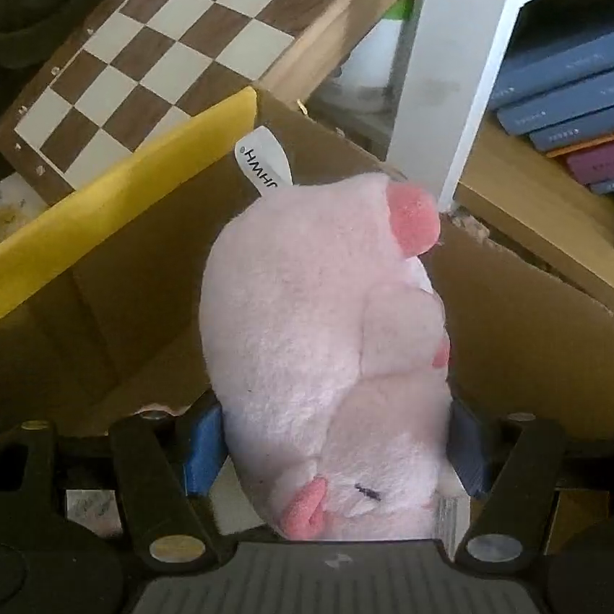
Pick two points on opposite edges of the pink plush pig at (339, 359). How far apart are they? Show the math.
True size ≈ 5.6 cm
Endpoints: (206, 371), (449, 351)
Size in the image = √((449 − 206)² + (371 − 351)²) = 244 px
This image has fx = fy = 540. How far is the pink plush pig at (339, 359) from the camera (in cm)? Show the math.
Depth = focal length × true size / size in the image = 540 × 5.6 / 244 = 12.4 cm
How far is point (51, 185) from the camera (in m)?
0.257
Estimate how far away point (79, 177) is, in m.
0.254
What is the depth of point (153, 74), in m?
0.263
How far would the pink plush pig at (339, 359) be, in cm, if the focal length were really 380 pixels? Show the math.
Depth = focal length × true size / size in the image = 380 × 5.6 / 244 = 8.7 cm
